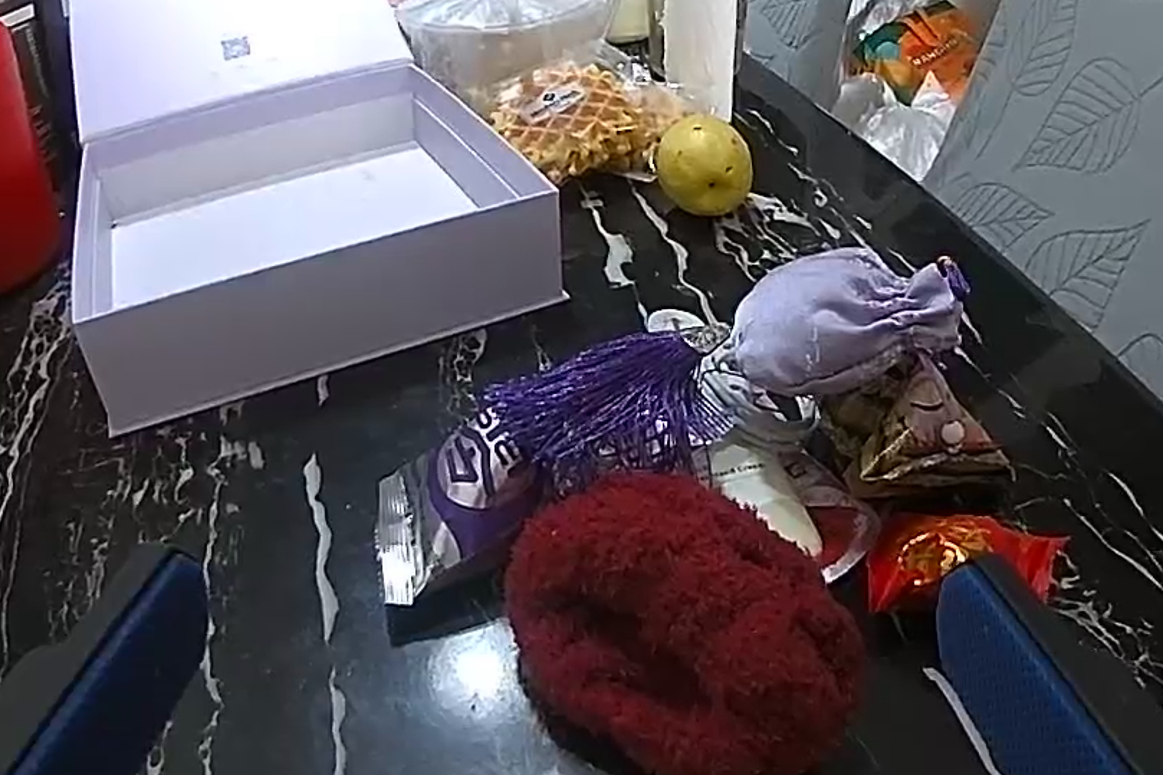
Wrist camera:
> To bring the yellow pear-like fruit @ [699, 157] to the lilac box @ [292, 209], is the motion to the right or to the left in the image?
left
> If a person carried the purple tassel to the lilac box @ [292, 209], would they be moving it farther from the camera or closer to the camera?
farther
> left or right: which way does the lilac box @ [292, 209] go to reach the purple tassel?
right
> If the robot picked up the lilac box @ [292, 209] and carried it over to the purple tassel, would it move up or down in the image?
down
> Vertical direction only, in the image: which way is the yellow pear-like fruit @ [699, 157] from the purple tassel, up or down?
up
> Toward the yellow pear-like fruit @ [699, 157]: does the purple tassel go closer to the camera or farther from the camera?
farther
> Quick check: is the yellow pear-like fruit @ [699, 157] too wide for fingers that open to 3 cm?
yes
